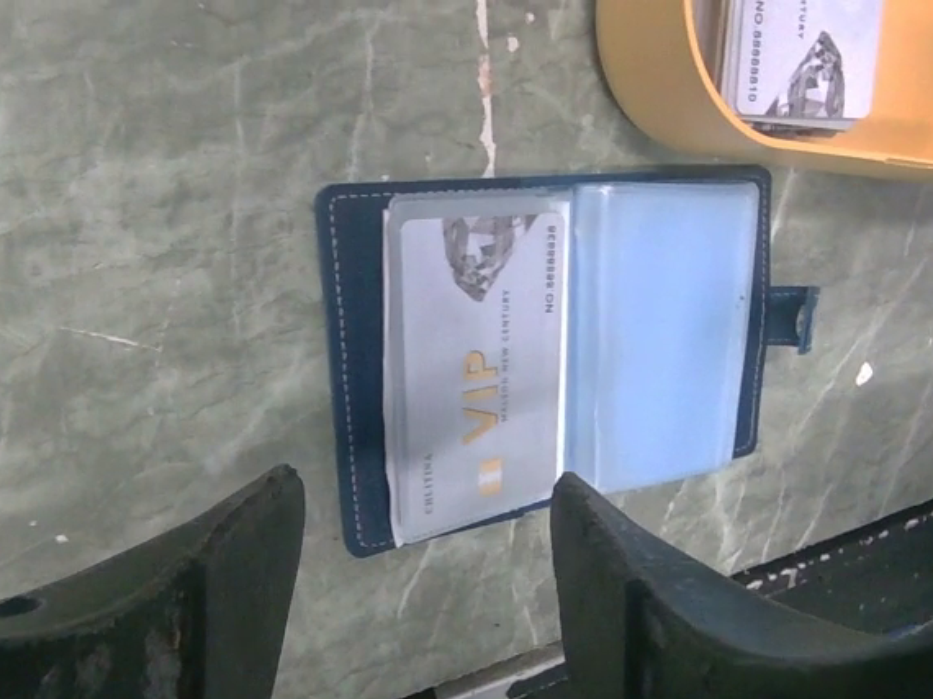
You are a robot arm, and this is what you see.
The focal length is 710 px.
What's the remaining forward stroke to the pale credit card at 478,266?
A. 0.066 metres
B. 0.125 metres
C. 0.035 metres
A.
Robot, is the near-edge card holder at 680,311 under 0.06 metres from your finger tips?
A. No
B. Yes
A.
My fingers vs the pale credit card at 478,266: how far apart, left to right?
right 0.012 metres
